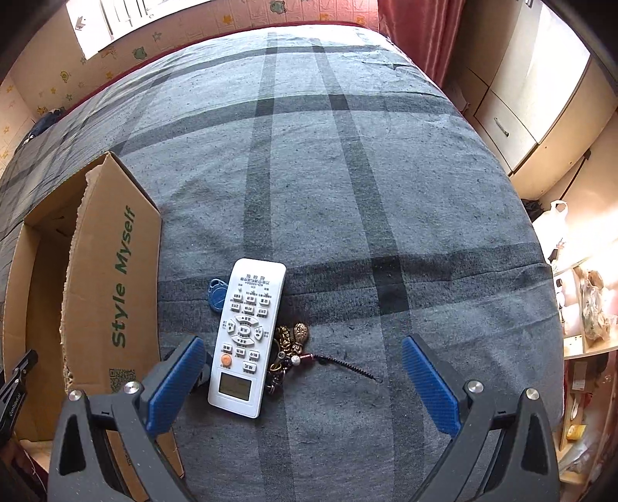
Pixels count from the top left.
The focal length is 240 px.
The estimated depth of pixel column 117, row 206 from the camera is 6 inches.
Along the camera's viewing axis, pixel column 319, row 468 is 6 inches out.
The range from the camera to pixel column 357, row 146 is 11 inches.
